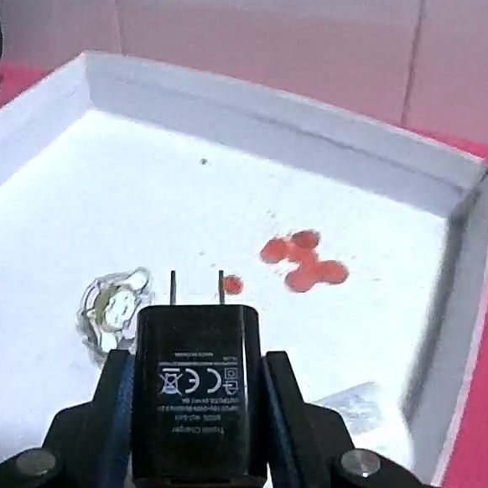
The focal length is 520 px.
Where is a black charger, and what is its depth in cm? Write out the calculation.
Location: (199, 414)
Edges: (134, 382), (260, 382)
Span in the image = 260 - 134 = 126 px
True span ~ 2.7 cm
Distance = focal length * true span / span in the image = 520 * 2.7 / 126 = 11.1 cm
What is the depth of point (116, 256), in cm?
24.7
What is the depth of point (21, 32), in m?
0.37
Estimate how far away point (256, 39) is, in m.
0.31
